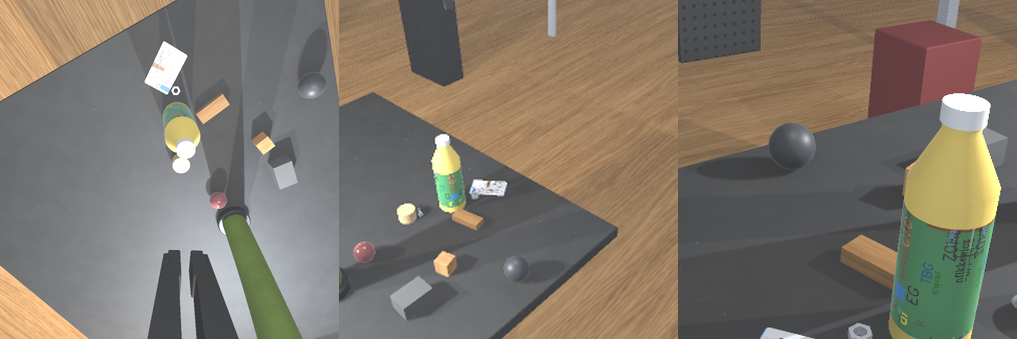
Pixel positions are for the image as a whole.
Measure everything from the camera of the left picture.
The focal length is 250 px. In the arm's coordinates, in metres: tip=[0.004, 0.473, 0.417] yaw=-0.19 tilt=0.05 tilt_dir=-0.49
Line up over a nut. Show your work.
Nut: at (175, 87)
Where the gripper would land: (162, 89)
Gap right in the image ≈ 0.027 m
Gap up in the image ≈ 0.006 m
Image right, in the arm's axes = (cos(yaw), sin(yaw)) = (cos(-0.19), sin(-0.19)) = (0.982, -0.189)
Image up, in the arm's axes = (-sin(yaw), cos(yaw)) = (0.189, 0.982)
Move = gap right × image right + gap up × image up = 0.027 × (0.982, -0.189) + 0.006 × (0.189, 0.982) = (0.028, 0.001) m
Target = tip + move = (0.004, 0.473) + (0.028, 0.001) = (0.032, 0.474) m
Distance to move = √(0.028² + 0.001²) = 0.028 m
Lined up to begin with (within 0.02 m)? 0.028 ≥ 0.02, so no
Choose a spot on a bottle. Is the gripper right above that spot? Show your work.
Bottle: at (180, 129)
Where the gripper would land: (162, 89)
Gap right in the image ≈ 0.026 m
Gap up in the image ≈ -0.036 m
Image right, in the arm's axes = (cos(yaw), sin(yaw)) = (cos(-0.19), sin(-0.19)) = (0.982, -0.189)
Image up, in the arm's axes = (-sin(yaw), cos(yaw)) = (0.189, 0.982)
Move = gap right × image right + gap up × image up = 0.026 × (0.982, -0.189) + (-0.036) × (0.189, 0.982) = (0.019, -0.040) m
Target = tip + move = (0.004, 0.473) + (0.019, -0.040) = (0.023, 0.433) m
Distance to move = √(0.019² + (-0.040)²) = 0.044 m
Lined up (within 0.02 m)? 0.044 ≥ 0.02, so no
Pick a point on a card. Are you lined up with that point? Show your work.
Card: at (165, 67)
Where the gripper would land: (162, 89)
Gap right in the image ≈ 0.005 m
Gap up in the image ≈ 0.042 m
Image right, in the arm's axes = (cos(yaw), sin(yaw)) = (cos(-0.19), sin(-0.19)) = (0.982, -0.189)
Image up, in the arm's axes = (-sin(yaw), cos(yaw)) = (0.189, 0.982)
Move = gap right × image right + gap up × image up = 0.005 × (0.982, -0.189) + 0.042 × (0.189, 0.982) = (0.013, 0.040) m
Target = tip + move = (0.004, 0.473) + (0.013, 0.040) = (0.017, 0.513) m
Distance to move = √(0.013² + 0.040²) = 0.042 m
Lined up (within 0.02 m)? 0.042 ≥ 0.02, so no
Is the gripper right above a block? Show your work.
Block: at (211, 108)
Where the gripper would land: (162, 89)
Gap right in the image ≈ 0.105 m
Gap up in the image ≈ -0.035 m
Image right, in the arm's axes = (cos(yaw), sin(yaw)) = (cos(-0.19), sin(-0.19)) = (0.982, -0.189)
Image up, in the arm's axes = (-sin(yaw), cos(yaw)) = (0.189, 0.982)
Move = gap right × image right + gap up × image up = 0.105 × (0.982, -0.189) + (-0.035) × (0.189, 0.982) = (0.096, -0.054) m
Target = tip + move = (0.004, 0.473) + (0.096, -0.054) = (0.100, 0.419) m
Distance to move = √(0.096² + (-0.054)²) = 0.110 m
Lined up (within 0.02 m)? 0.110 ≥ 0.02, so no
